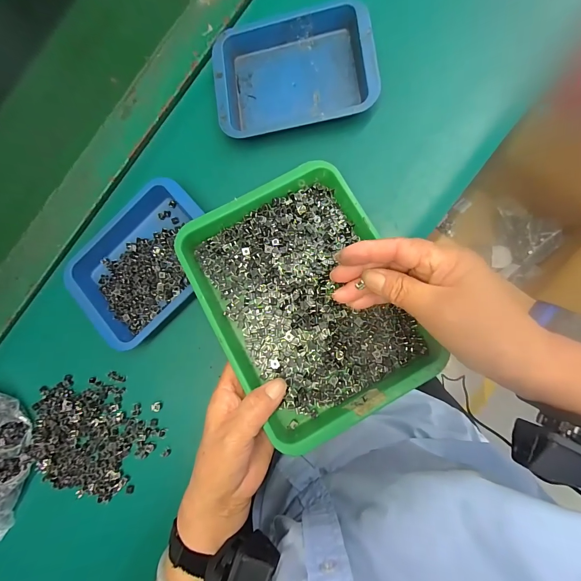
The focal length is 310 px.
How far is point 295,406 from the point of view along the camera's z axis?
26.6 cm

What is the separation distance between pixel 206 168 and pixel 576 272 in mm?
823

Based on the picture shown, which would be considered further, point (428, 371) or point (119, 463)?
point (119, 463)

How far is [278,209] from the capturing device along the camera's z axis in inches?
11.43

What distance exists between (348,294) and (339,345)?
0.175ft

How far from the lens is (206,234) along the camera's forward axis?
0.292m

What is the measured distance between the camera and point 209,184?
1.141 feet

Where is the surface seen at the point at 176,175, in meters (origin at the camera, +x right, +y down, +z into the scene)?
(-0.127, -0.128, 0.347)

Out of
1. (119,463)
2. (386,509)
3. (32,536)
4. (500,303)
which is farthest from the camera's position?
(32,536)

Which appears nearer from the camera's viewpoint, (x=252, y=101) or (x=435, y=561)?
(x=435, y=561)

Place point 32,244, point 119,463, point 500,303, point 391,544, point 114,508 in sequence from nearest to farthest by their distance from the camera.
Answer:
point 500,303
point 391,544
point 119,463
point 32,244
point 114,508

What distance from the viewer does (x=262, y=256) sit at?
285 mm

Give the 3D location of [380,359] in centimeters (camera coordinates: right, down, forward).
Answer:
(7.8, 6.0, 26.9)

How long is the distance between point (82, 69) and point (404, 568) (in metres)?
0.579

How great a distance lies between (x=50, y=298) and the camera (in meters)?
0.349

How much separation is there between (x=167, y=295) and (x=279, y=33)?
0.296 m

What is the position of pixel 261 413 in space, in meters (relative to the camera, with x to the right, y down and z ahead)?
(-0.022, 0.093, 0.237)

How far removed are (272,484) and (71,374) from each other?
0.903 ft

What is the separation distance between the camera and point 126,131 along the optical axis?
0.350 m

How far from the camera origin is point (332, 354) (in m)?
0.267

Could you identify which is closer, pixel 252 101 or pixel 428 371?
pixel 428 371

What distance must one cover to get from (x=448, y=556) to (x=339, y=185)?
0.284m

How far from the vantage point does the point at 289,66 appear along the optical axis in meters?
0.329
